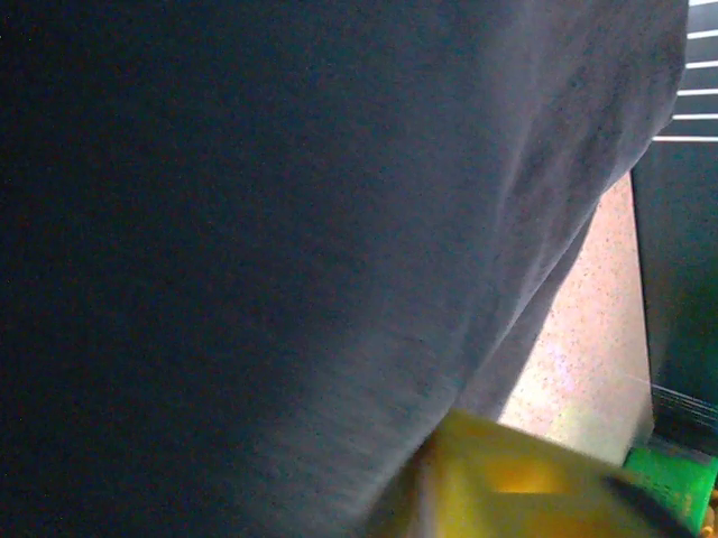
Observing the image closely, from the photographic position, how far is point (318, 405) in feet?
0.277

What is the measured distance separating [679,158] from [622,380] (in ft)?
0.934

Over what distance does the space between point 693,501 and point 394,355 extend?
2.281 feet

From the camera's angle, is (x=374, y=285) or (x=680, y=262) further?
(x=680, y=262)

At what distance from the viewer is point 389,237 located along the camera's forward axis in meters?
0.093

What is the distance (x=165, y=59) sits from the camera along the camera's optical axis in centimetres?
6.8

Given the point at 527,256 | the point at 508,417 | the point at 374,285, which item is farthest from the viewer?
the point at 508,417

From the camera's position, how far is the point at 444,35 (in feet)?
0.307

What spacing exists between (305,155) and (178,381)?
0.146ft

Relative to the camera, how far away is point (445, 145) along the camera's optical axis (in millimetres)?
100

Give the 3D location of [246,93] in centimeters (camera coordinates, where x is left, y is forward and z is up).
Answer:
(1.9, 7.3, 2.9)

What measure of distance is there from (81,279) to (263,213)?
30mm

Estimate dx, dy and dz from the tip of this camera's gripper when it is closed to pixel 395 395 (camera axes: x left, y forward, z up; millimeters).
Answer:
(-7, 3, 6)

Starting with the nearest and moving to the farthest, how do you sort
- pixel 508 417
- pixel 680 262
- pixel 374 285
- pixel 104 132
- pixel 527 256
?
pixel 104 132 → pixel 374 285 → pixel 527 256 → pixel 508 417 → pixel 680 262

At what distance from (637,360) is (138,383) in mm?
585

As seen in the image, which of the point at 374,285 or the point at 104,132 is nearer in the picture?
the point at 104,132

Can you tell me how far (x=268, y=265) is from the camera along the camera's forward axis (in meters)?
0.079

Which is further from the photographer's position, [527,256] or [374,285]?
[527,256]

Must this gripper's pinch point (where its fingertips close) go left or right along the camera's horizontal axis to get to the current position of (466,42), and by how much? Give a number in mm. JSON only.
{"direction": "right", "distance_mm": 23}

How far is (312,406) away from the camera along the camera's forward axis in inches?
3.30

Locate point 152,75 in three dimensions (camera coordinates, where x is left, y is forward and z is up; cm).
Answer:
(3.2, 6.7, 3.0)

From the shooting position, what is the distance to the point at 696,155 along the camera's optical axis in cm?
28.2

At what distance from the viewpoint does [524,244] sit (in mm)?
146

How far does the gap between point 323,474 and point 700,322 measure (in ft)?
1.642

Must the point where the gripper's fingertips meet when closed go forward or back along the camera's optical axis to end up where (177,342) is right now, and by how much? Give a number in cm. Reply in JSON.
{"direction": "back", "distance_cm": 2.3}

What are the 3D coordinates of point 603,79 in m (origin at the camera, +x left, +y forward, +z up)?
(-0.086, 0.153, 0.067)

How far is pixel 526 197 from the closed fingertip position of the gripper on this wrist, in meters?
0.092
